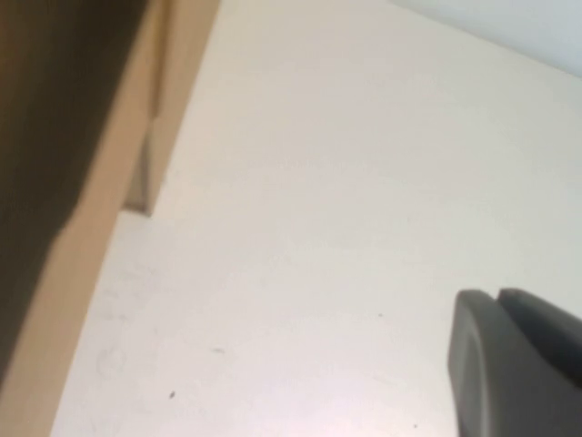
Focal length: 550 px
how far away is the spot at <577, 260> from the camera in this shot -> Approximately 0.549 m
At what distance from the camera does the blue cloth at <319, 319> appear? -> Blue cloth not found
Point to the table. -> <346, 182>
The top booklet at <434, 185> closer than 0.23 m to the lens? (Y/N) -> Not in view
